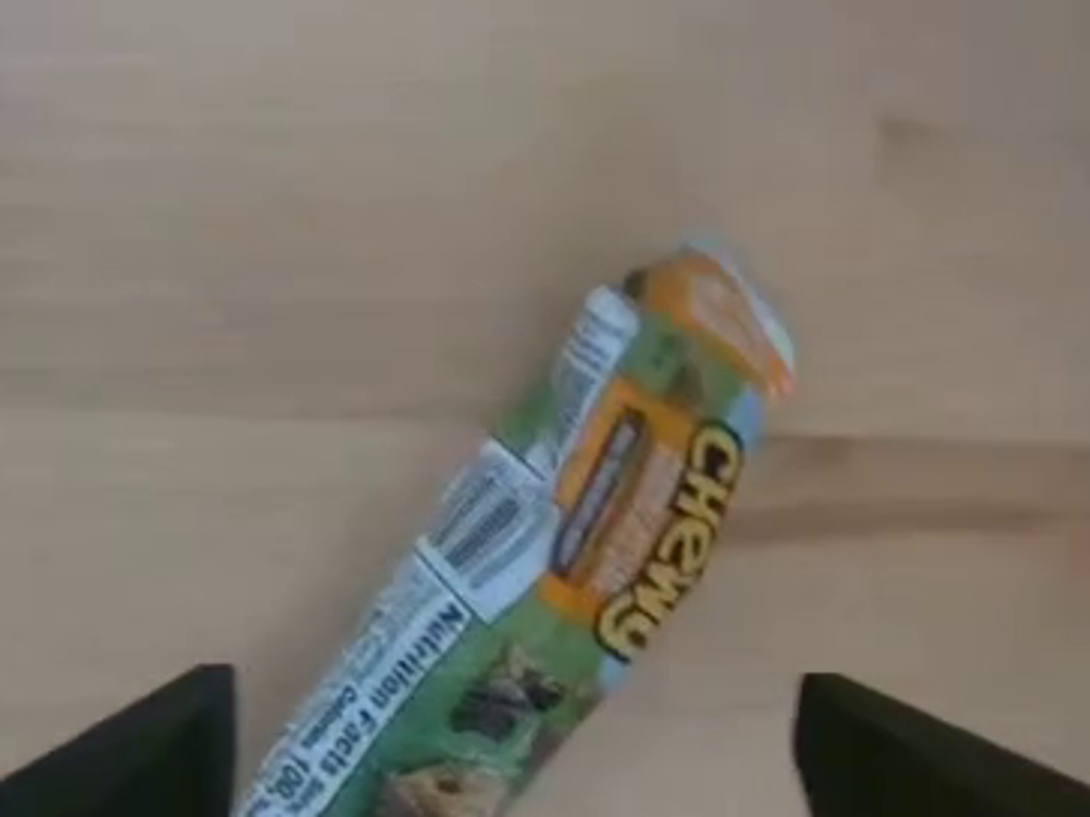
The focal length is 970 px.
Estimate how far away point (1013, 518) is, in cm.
16.2
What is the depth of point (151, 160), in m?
0.136
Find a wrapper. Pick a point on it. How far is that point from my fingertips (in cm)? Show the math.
Where the fingertips would meet: at (530, 699), depth ≈ 10.9 cm
Wrapper: at (548, 572), depth ≈ 13.3 cm
Forward = object depth - fingertip depth = 13.3 - 10.9 = 2.4 cm
Right of the fingertips ≈ 0.5 cm
Down from the fingertips ≈ -1.3 cm
Total distance = √(forward² + right² + down²) = √(2.4² + 0.5² + (-1.3)²) = 2.8 cm
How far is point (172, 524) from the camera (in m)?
0.152
